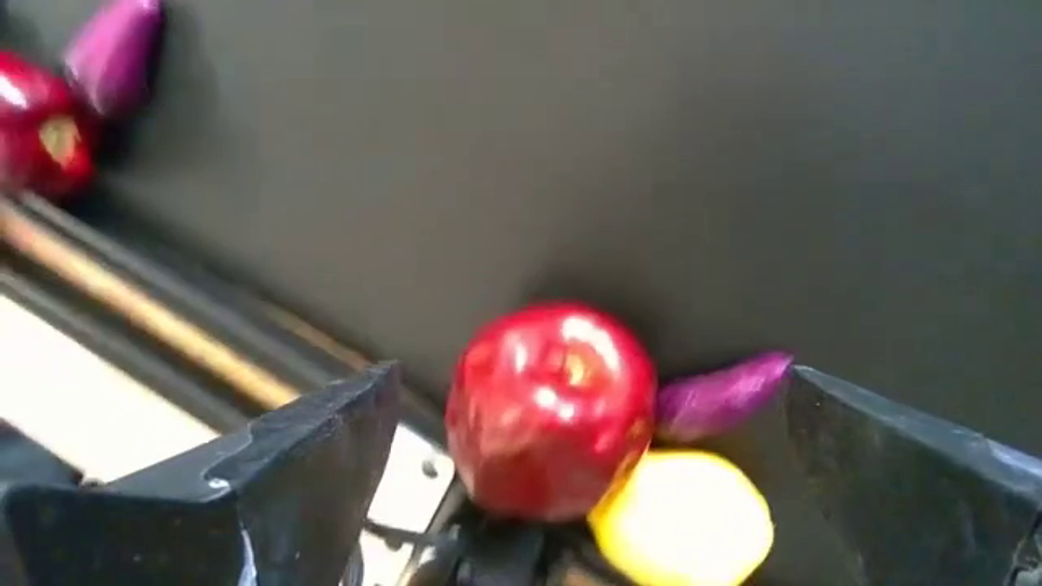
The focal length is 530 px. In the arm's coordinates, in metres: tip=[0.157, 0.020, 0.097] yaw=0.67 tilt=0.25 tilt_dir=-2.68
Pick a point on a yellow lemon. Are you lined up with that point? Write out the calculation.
Yellow lemon: at (684, 520)
Spot straight below the gripper: (623, 257)
Error right in the image ~ 0.034 m
Error up in the image ~ -0.106 m
Image right, in the arm's axes = (cos(yaw), sin(yaw)) = (cos(0.67), sin(0.67)) = (0.784, 0.621)
Image up, in the arm's axes = (-sin(yaw), cos(yaw)) = (-0.621, 0.784)
Move = error right * image right + error up * image up = 0.034 * (0.784, 0.621) + (-0.106) * (-0.621, 0.784) = (0.092, -0.062) m
Target = tip + move = (0.157, 0.020) + (0.092, -0.062) = (0.249, -0.042) m
Length of the move = sqrt(0.092**2 + (-0.062)**2) = 0.111 m
Lined up (within 0.02 m)? 0.111 >= 0.02, so no
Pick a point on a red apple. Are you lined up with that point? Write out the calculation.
Red apple: at (551, 406)
Spot straight below the gripper: (623, 257)
Error right in the image ~ -0.020 m
Error up in the image ~ -0.044 m
Image right, in the arm's axes = (cos(yaw), sin(yaw)) = (cos(0.67), sin(0.67)) = (0.784, 0.621)
Image up, in the arm's axes = (-sin(yaw), cos(yaw)) = (-0.621, 0.784)
Move = error right * image right + error up * image up = -0.020 * (0.784, 0.621) + (-0.044) * (-0.621, 0.784) = (0.012, -0.047) m
Target = tip + move = (0.157, 0.020) + (0.012, -0.047) = (0.169, -0.027) m
Length of the move = sqrt(0.012**2 + (-0.047)**2) = 0.049 m
Lined up (within 0.02 m)? 0.049 >= 0.02, so no
